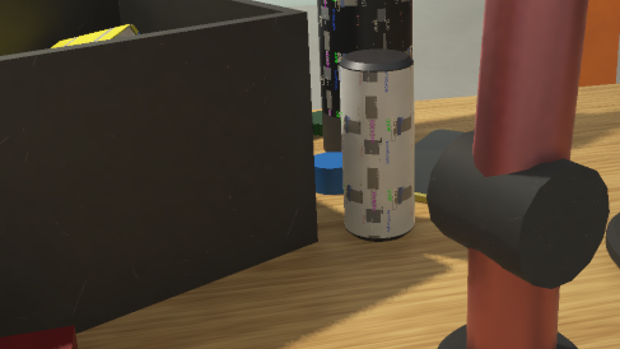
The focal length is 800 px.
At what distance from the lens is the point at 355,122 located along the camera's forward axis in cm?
55.4

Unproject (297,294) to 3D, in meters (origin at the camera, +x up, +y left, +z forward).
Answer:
(-0.077, 0.008, 0.523)

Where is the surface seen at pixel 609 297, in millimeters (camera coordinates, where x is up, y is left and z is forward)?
(-78, -189, 495)

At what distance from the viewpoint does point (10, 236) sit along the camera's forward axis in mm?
457

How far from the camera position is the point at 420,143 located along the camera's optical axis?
754 millimetres

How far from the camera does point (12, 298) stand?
1.535 feet

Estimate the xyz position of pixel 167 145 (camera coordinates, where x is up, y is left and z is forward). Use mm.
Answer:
(18, 86, 497)

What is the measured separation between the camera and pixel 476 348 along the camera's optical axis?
0.375 meters

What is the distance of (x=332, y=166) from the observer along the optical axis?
667mm

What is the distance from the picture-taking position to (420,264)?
1.806ft

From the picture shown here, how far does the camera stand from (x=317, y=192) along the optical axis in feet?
2.217

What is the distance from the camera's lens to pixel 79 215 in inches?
18.77
